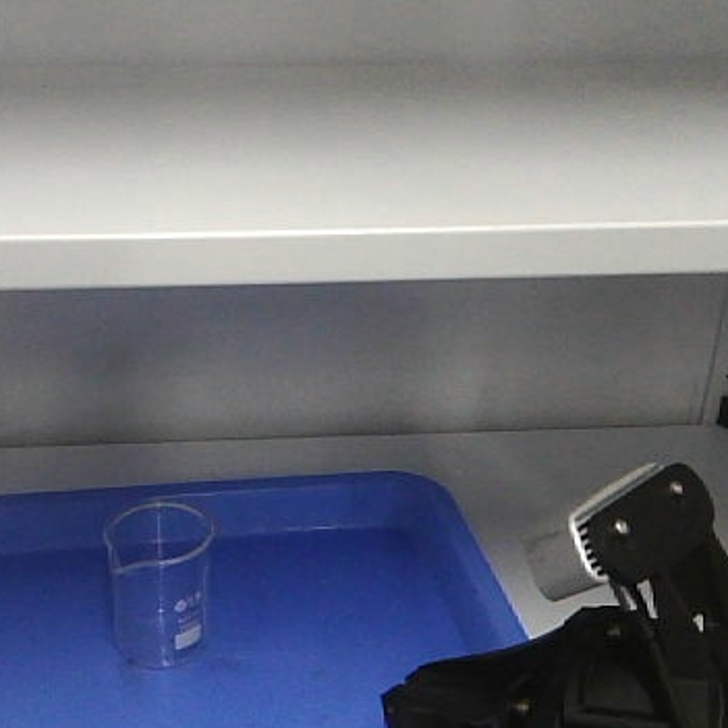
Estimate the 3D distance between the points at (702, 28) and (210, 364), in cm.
41.3
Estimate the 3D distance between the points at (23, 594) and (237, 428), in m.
0.241
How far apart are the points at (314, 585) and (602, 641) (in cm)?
28.5
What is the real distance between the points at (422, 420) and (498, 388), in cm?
6.4
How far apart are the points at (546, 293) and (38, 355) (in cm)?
38.0
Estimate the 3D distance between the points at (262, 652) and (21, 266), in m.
0.299
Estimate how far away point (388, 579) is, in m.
0.627
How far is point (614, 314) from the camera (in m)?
0.775
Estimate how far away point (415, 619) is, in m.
0.592
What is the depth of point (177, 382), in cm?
77.5
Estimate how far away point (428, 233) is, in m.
0.352
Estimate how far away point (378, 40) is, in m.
0.679
